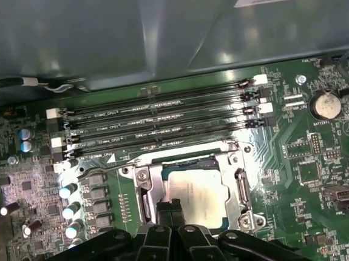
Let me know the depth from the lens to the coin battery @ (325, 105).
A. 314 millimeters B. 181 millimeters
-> B
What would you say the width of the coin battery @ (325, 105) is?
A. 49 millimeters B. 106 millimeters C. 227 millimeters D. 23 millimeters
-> D
